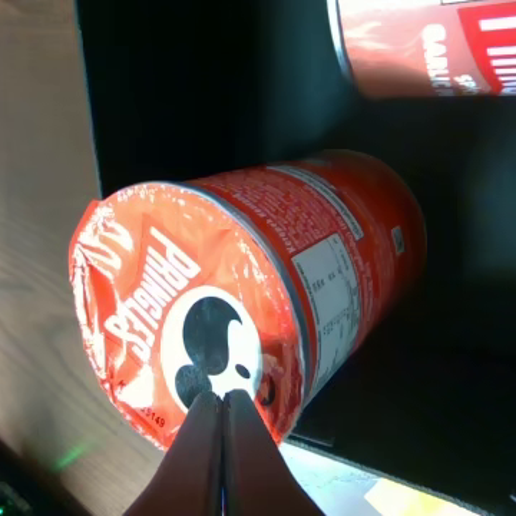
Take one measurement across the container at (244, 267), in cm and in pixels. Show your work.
Physical size: about 10.8 cm
Edge pixels: (81, 334), (417, 276)
Size in pixels = sqrt((417 - 81)^2 + (334 - 276)^2) = 341 px
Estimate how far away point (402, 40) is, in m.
0.10
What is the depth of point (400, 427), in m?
0.12
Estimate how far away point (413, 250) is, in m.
0.15
